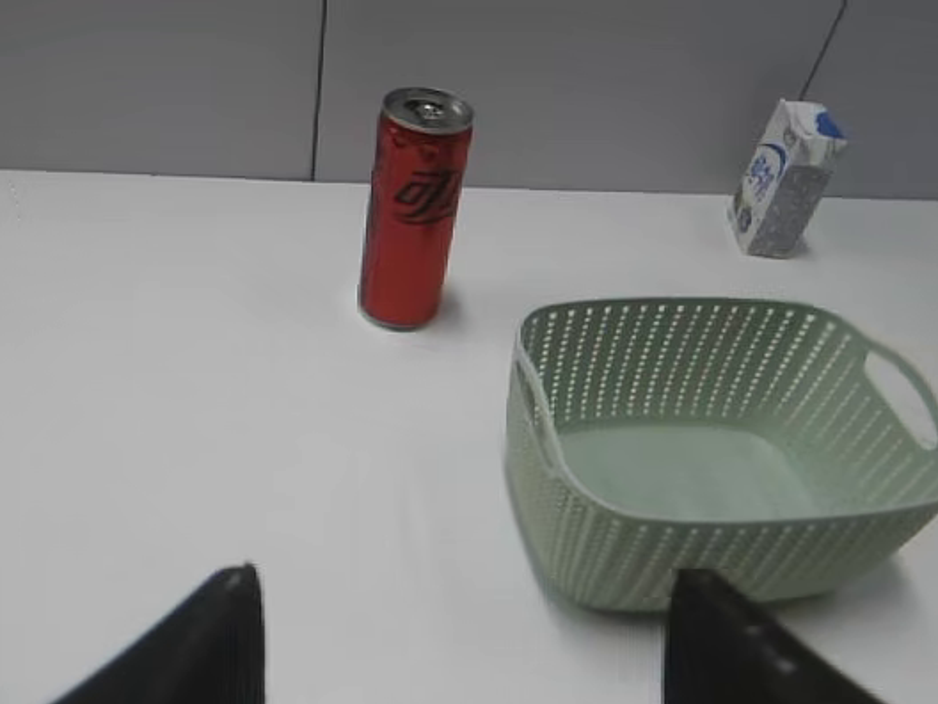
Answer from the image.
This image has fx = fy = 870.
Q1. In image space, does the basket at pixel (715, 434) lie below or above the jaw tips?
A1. The basket at pixel (715, 434) appears above the jaw tips in the image.

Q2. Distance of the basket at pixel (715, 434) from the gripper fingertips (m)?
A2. I'd put it at 0.441 meters.

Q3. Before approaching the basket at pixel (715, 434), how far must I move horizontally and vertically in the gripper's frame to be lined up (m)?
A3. Move the gripper 0.159 meters to the right and 0.139 meters down.

